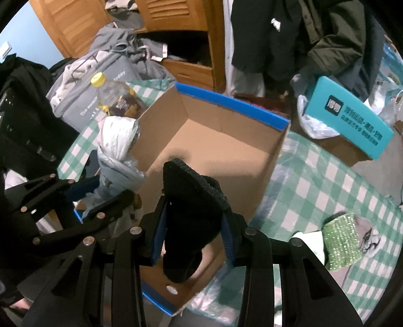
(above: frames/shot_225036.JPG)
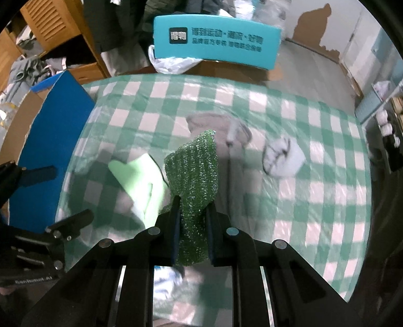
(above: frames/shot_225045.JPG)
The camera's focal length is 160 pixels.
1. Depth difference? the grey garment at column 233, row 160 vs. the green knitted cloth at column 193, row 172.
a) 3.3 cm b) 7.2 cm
b
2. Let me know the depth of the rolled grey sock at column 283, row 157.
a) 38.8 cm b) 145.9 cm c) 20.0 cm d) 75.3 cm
c
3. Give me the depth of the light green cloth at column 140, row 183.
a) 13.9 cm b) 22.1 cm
b
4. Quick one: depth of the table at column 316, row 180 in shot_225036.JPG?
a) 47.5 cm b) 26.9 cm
b
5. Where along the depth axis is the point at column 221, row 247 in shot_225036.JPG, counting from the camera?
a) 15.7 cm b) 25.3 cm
b
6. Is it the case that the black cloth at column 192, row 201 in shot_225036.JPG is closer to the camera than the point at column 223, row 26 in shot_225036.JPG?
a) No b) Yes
b
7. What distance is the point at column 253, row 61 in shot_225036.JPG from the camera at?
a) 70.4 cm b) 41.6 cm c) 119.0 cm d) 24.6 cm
b
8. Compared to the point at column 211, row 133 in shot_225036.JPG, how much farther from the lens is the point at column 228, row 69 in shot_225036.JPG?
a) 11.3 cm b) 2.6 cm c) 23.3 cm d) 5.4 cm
c
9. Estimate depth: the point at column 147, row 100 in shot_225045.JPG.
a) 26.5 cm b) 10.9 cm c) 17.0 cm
a
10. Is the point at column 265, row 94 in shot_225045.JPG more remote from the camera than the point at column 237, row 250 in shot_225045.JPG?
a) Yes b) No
a
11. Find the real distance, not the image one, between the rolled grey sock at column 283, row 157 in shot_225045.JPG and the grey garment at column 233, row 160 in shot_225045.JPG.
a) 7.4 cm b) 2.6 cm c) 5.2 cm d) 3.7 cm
a
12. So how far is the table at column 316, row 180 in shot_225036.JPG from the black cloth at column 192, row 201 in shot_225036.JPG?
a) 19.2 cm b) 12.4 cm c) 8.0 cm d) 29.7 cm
d
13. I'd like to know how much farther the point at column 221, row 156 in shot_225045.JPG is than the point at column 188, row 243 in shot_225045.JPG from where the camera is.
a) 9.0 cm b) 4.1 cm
a
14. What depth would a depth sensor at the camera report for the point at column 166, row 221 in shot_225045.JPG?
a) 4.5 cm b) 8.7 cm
b
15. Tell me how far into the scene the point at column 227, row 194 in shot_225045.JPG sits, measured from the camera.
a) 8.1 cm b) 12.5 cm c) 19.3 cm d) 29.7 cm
c
